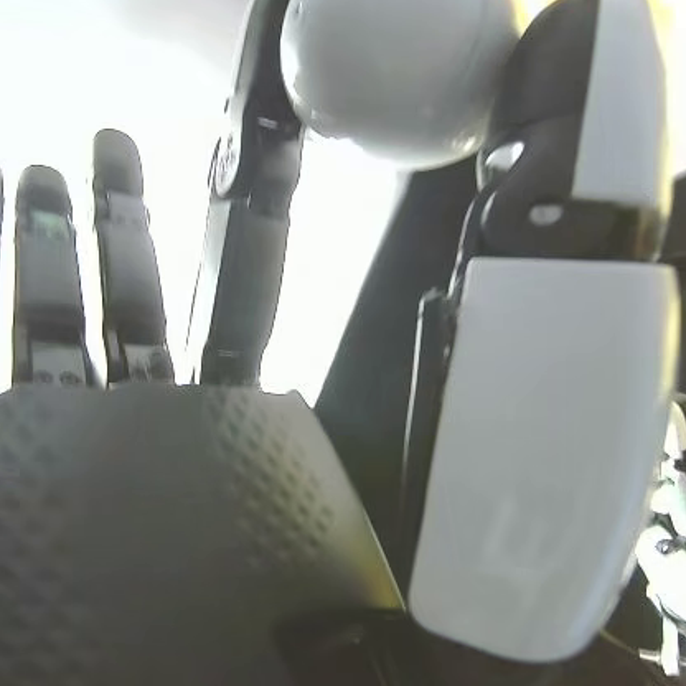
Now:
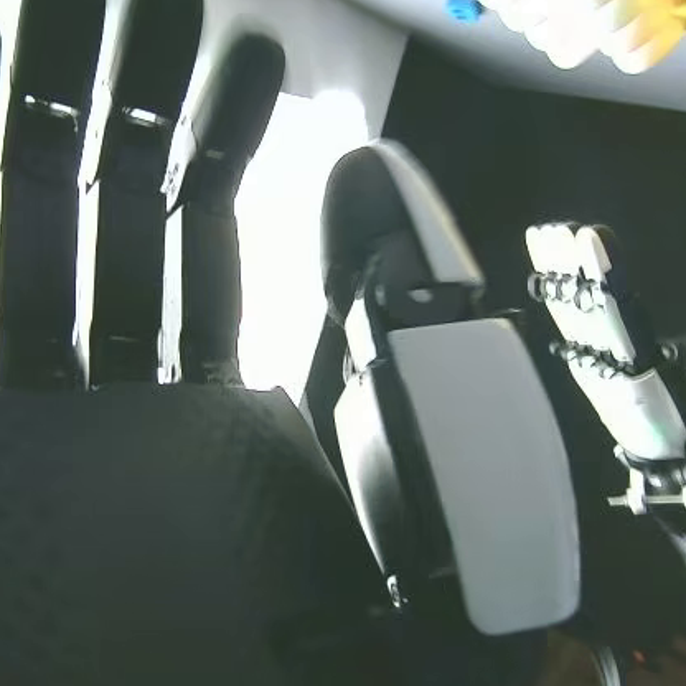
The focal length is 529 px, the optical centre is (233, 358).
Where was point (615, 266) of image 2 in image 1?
out of view
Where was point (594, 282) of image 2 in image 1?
[668, 458]
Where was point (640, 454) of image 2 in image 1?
[683, 620]
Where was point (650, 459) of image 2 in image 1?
out of view
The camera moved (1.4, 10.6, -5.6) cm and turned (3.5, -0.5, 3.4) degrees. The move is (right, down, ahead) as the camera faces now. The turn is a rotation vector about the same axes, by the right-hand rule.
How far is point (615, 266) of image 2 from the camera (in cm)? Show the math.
Match in image 1: out of view, so can't triangulate
Depth by eye ≈ 32.2 cm
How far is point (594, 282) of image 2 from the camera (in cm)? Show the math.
Match in image 1: (668, 458)
Lens distortion: too large to triangulate
Depth by eye ≈ 32.7 cm
